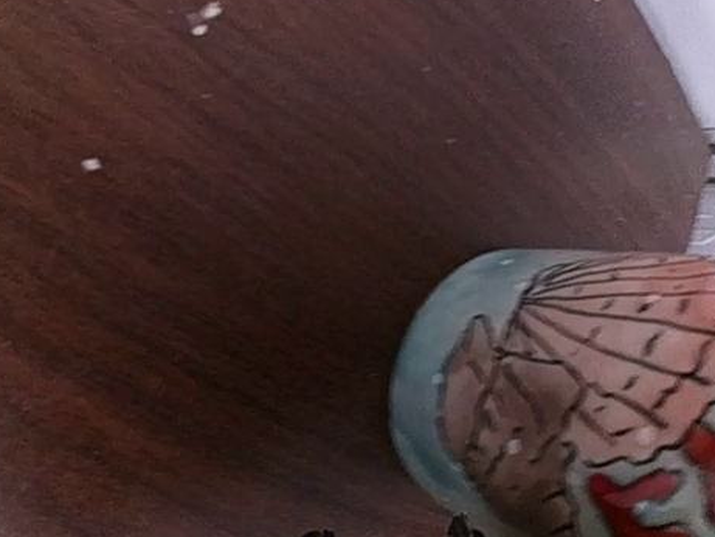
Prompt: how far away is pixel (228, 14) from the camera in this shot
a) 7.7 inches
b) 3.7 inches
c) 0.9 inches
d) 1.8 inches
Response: b

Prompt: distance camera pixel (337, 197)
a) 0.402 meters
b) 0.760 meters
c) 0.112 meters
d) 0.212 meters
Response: c

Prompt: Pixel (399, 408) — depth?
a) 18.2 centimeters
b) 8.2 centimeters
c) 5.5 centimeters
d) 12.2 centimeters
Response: d

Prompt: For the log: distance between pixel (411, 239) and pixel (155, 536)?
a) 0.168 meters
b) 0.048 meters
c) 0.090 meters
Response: c

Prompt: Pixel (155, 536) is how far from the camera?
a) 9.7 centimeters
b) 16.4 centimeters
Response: a

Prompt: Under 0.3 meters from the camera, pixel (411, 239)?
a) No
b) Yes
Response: b

